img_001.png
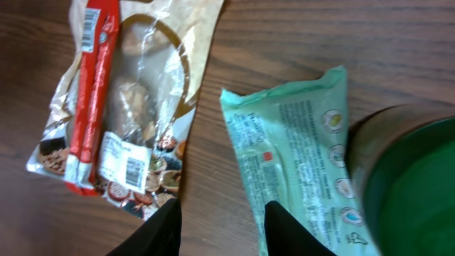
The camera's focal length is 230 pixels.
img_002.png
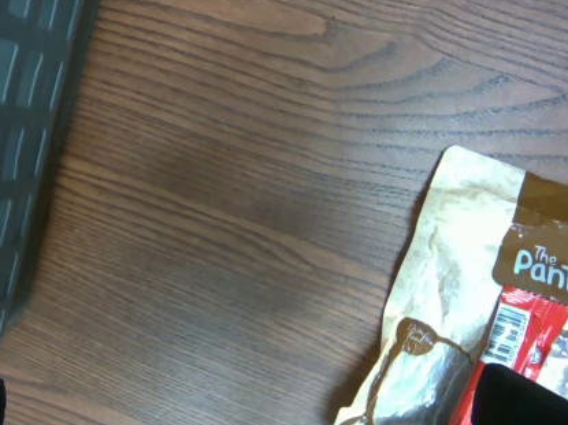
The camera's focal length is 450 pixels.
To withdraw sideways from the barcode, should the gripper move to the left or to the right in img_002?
left
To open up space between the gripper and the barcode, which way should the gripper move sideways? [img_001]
right
